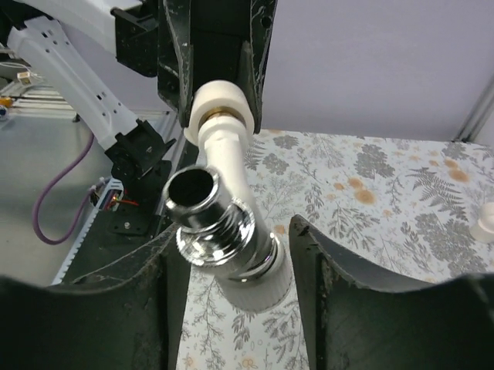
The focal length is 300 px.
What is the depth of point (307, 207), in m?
0.580
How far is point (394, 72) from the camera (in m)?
0.707
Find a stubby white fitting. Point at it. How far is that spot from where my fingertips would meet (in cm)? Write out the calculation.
Where the fingertips would meet: pixel (241, 221), depth ≈ 14.9 cm
Stubby white fitting: pixel (486, 223), depth ≈ 51.3 cm
Forward = object depth - fingertip depth = 51.3 - 14.9 = 36.4 cm
Right of the fingertips ≈ 41.5 cm
Down from the fingertips ≈ 4.7 cm
Distance = √(forward² + right² + down²) = √(36.4² + 41.5² + 4.7²) = 55.4 cm
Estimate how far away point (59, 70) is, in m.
0.423
